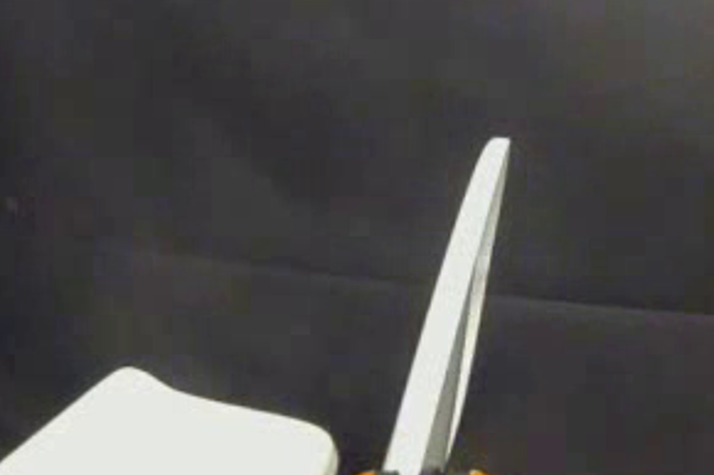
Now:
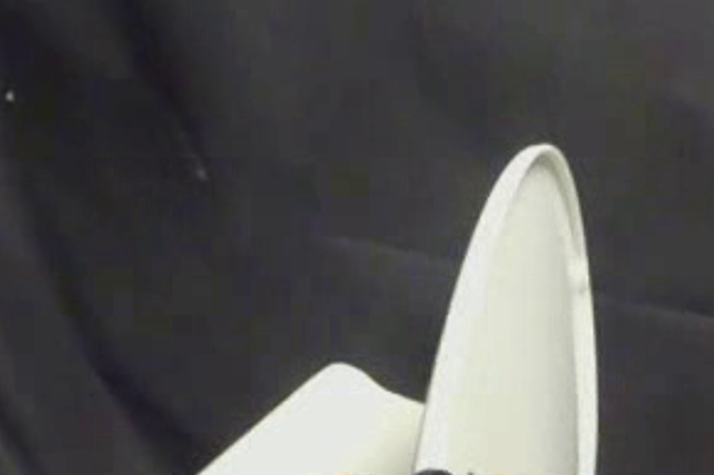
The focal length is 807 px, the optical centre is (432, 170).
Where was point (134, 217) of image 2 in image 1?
out of view
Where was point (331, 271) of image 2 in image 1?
[145, 287]
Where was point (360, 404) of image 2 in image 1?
[136, 402]
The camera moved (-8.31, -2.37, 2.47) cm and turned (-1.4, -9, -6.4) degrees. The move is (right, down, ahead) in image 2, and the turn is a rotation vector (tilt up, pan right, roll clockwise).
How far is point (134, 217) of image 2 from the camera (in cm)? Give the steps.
Same point in image 1: out of view, so can't triangulate
Depth by eye ≈ 92.7 cm
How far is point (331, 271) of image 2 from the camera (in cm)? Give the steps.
Same point in image 1: (145, 287)
Lens distortion: too large to triangulate
Depth by eye ≈ 83.5 cm
